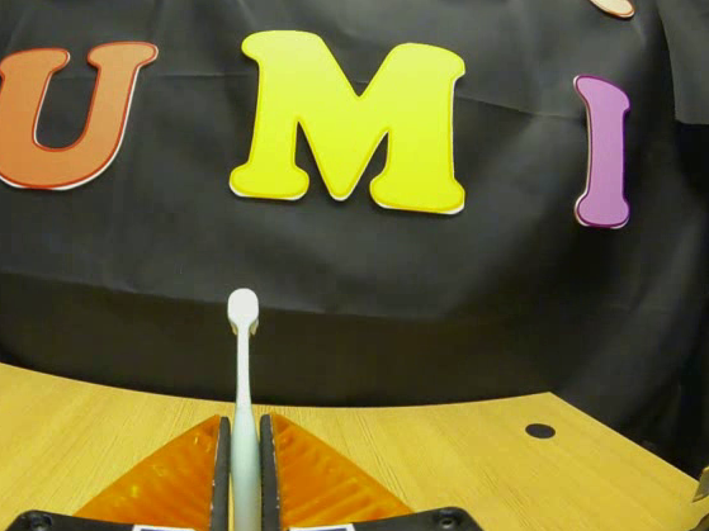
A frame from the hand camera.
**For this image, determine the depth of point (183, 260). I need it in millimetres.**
485 millimetres.

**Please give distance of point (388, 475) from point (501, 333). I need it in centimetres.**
31.6 centimetres.

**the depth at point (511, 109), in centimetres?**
57.1 centimetres.

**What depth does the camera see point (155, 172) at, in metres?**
0.480 metres.

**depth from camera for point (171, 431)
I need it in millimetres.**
409 millimetres.

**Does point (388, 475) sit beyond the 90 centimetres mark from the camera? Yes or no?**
No.

